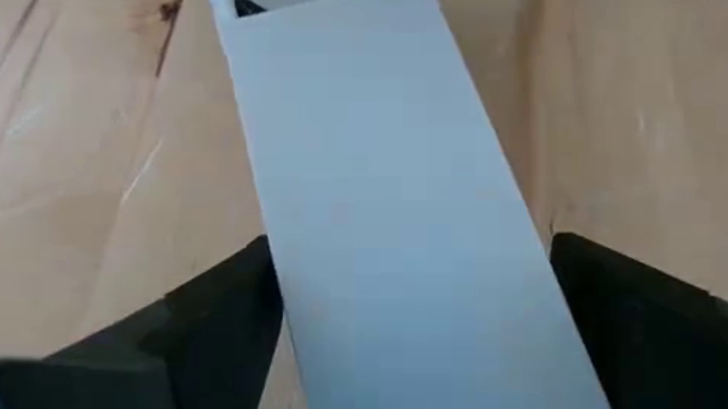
depth order point (611, 339) vs point (121, 170) - farther: point (121, 170)
point (254, 226) to point (685, 63) dist (cm): 15.6
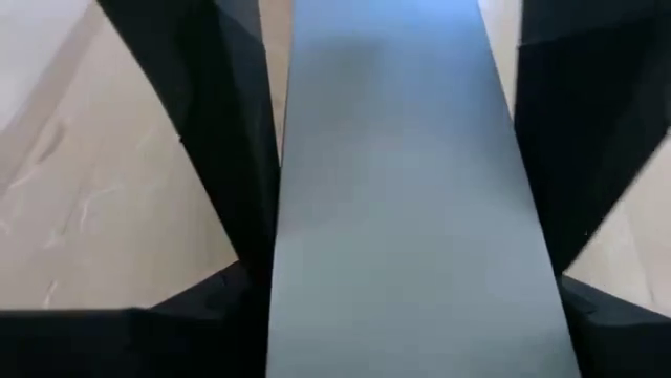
depth order point (445, 42) vs point (165, 229) - farther: point (165, 229)
point (165, 229) to point (340, 301) dist (cm): 7.8
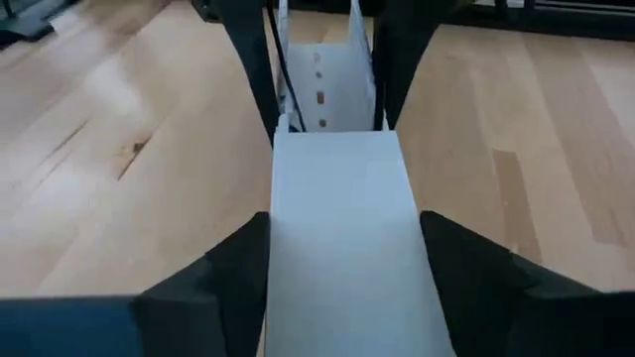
depth order point (129, 100) vs point (380, 305) - farther: point (129, 100)
point (129, 100) to point (151, 209) dist (cm): 10.9
